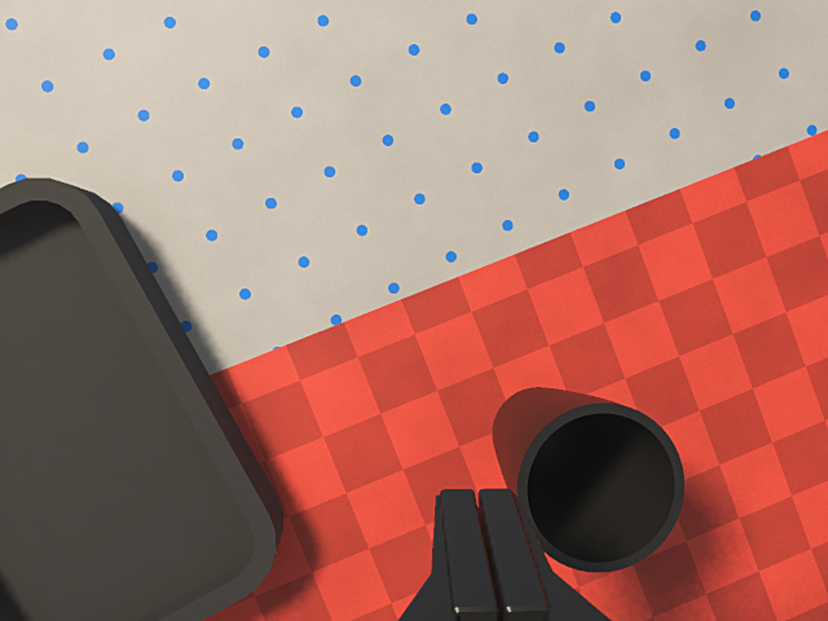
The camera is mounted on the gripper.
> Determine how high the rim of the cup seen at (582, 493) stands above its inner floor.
6.2 centimeters.
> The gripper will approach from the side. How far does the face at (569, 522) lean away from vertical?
5°.
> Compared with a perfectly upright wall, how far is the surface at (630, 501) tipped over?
4°.
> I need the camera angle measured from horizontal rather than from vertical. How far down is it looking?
86°.
